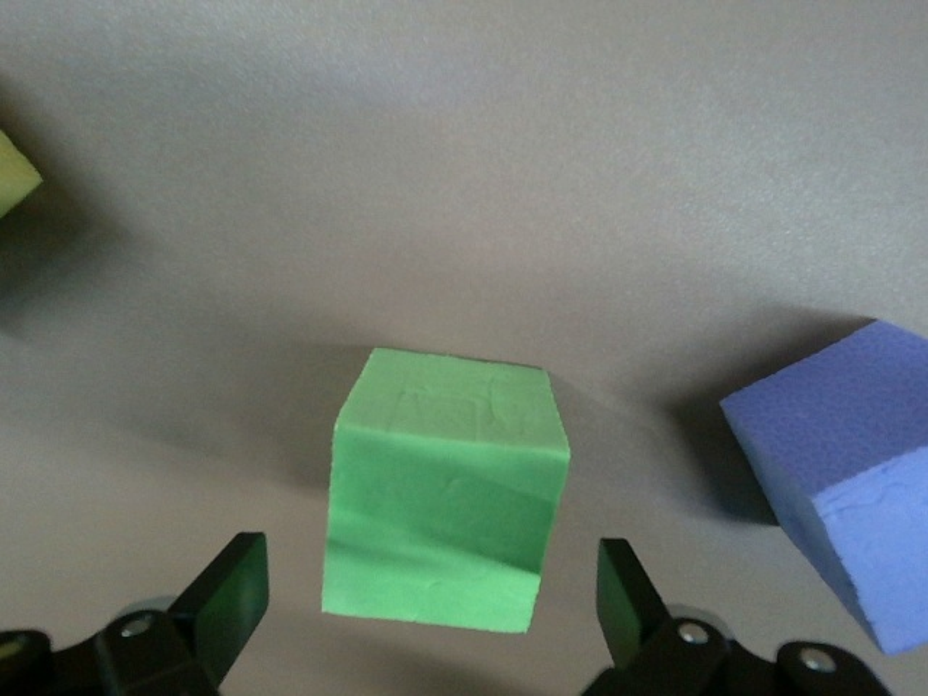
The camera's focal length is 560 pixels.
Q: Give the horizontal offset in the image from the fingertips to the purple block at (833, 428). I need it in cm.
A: 11.3 cm right
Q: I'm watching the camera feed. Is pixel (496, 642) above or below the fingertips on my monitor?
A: below
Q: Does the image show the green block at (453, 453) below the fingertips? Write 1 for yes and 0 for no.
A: 0
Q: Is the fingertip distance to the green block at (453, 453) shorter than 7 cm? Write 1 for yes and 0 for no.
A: 1
